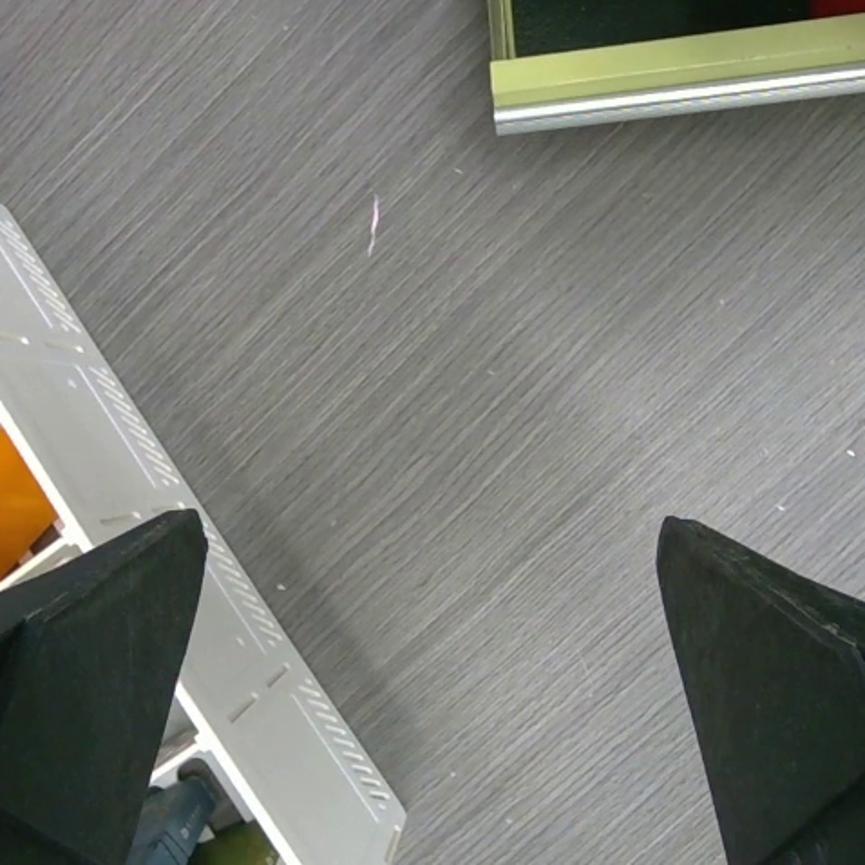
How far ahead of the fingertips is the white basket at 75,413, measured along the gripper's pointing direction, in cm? 11.5
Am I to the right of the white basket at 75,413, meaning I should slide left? Yes.
